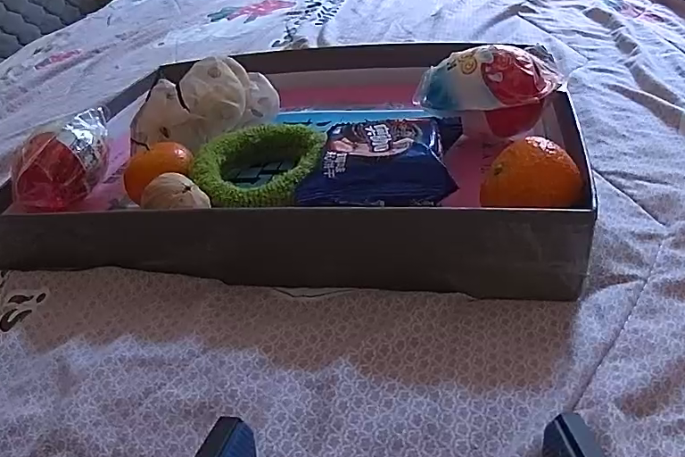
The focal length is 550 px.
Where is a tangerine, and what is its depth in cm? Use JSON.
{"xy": [534, 176], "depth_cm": 19.7}
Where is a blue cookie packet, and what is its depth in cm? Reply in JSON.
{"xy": [375, 163], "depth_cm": 22.5}
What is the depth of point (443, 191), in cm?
22.2
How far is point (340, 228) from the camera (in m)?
0.192
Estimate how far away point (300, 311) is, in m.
0.195
